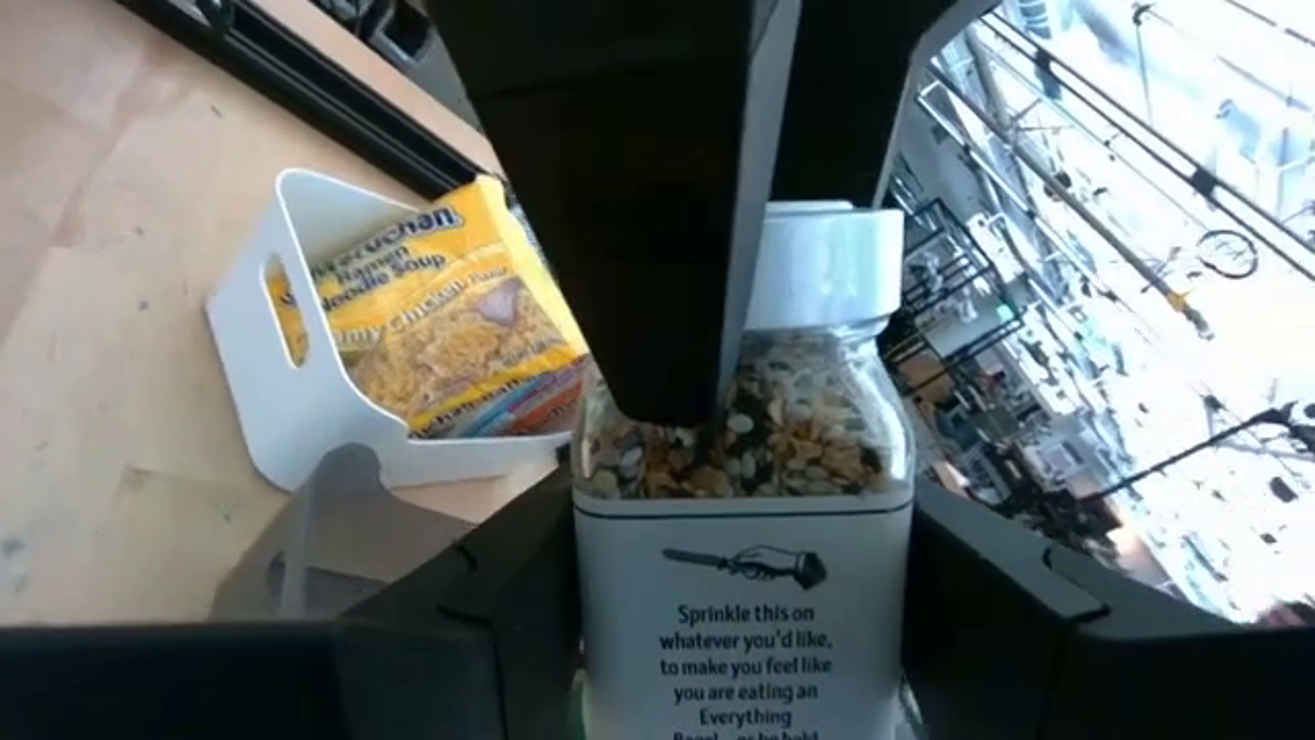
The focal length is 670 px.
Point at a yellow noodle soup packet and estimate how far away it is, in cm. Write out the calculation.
Location: (459, 338)
Opposite edges: (398, 225), (508, 432)
Apparent span = √((508 - 398)² + (432 - 225)²) = 234 px
Real span ≈ 13.3 cm
Depth = focal length × real span / apparent span = 670 × 13.3 / 234 = 38.1 cm
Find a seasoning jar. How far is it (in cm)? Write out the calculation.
Location: (746, 512)
Opposite edges: (574, 470), (913, 470)
Apparent span = 913 - 574 = 339 px
Real span ≈ 3.9 cm
Depth = focal length × real span / apparent span = 670 × 3.9 / 339 = 7.7 cm
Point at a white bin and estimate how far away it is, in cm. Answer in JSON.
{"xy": [303, 408], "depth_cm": 29.4}
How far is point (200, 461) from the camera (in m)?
0.286
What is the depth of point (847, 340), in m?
0.077
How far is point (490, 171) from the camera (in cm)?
69.0
